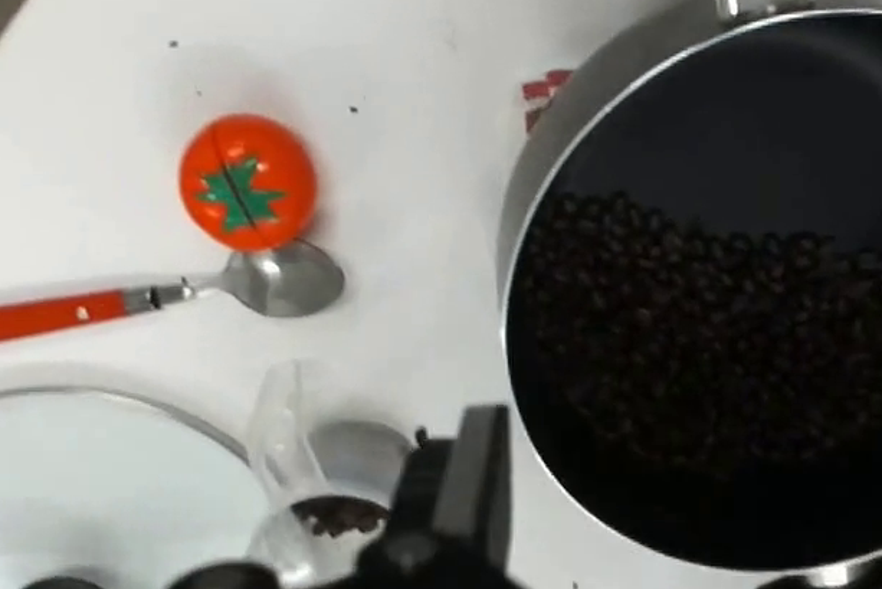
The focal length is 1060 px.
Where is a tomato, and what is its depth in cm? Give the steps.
Pixel: (246, 170)
Opposite edges: (199, 132), (300, 233)
Size in pixels = √((300 - 199)² + (233 - 132)²) = 143 px
Real size ≈ 5.7 cm
Depth = focal length · real size / size in pixels = 1060 · 5.7 / 143 = 42.3 cm
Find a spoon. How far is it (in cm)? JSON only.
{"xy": [285, 282], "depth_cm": 48.9}
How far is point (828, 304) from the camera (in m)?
0.51
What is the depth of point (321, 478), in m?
0.48
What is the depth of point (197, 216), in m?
0.44
